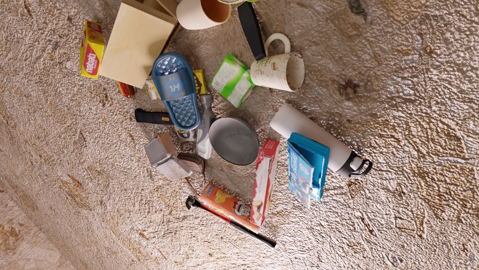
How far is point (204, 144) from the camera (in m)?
0.997
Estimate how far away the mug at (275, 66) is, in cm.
74.0
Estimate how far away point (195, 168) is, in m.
1.101
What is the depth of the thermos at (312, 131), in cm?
77.7
